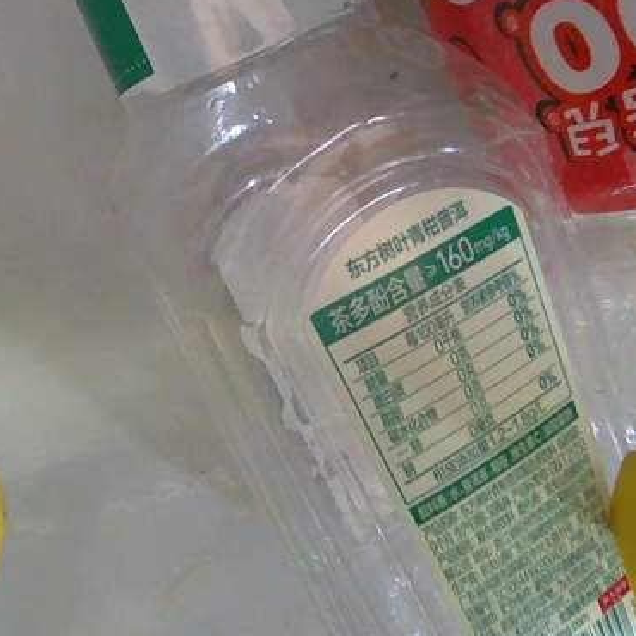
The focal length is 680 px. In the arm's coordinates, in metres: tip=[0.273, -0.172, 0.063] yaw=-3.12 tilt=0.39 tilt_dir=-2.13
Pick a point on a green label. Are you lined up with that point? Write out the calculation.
Green label: at (100, 4)
Going straight down, the gripper lands at: (306, 487)
Error right in the image ≈ -0.025 m
Error up in the image ≈ 0.067 m
Image right, in the arm's axes = (cos(yaw), sin(yaw)) = (cos(-3.12), sin(-3.12)) = (-1.000, -0.022)
Image up, in the arm's axes = (-sin(yaw), cos(yaw)) = (0.022, -1.000)
Move = error right × image right + error up × image up = -0.025 × (-1.000, -0.022) + 0.067 × (0.022, -1.000) = (0.026, -0.066) m
New position = tip + move = (0.273, -0.172) + (0.026, -0.066) = (0.299, -0.238) m
Distance to move = √(0.026² + (-0.066)²) = 0.071 m
Lined up (within 0.02 m)? 0.071 ≥ 0.02, so no
